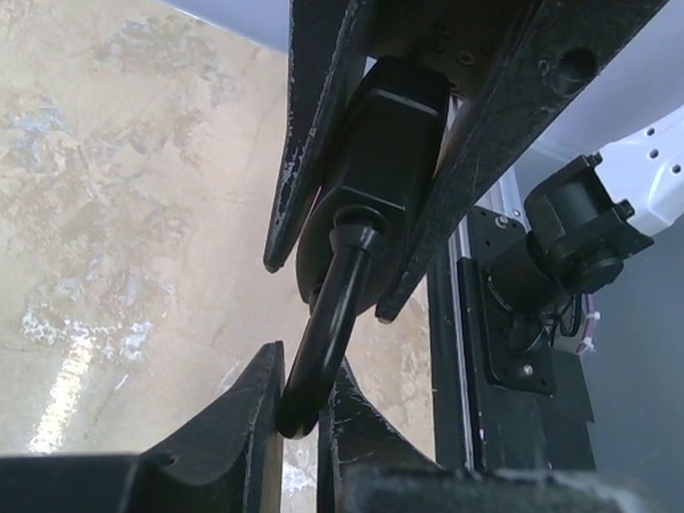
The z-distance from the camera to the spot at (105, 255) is 35.3 centimeters.
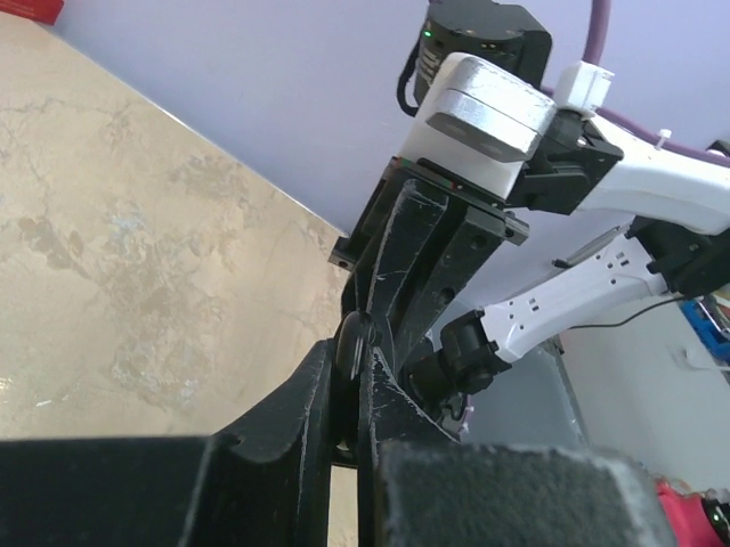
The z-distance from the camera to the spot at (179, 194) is 53.5 centimeters.
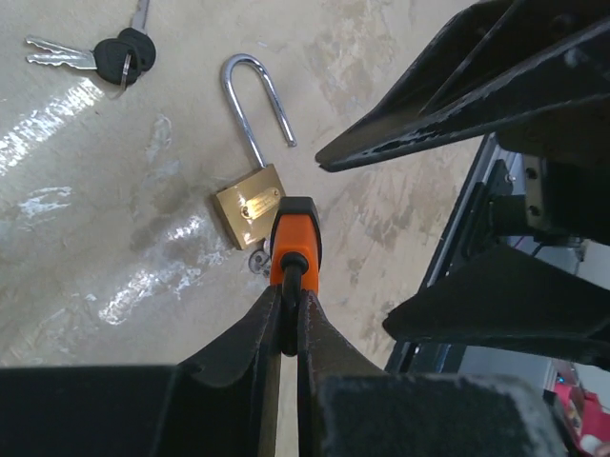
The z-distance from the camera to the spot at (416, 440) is 3.0 centimeters.
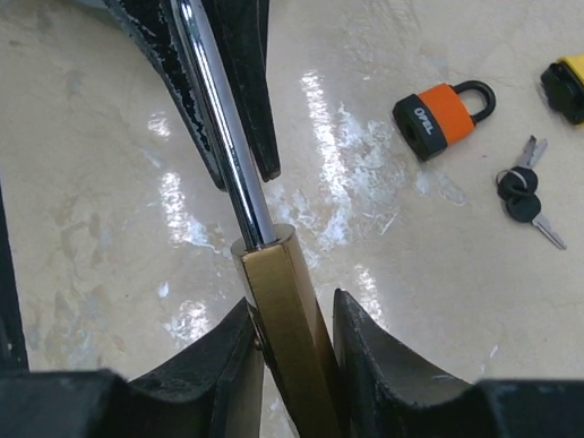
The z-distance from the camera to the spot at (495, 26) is 34.7 centimeters.
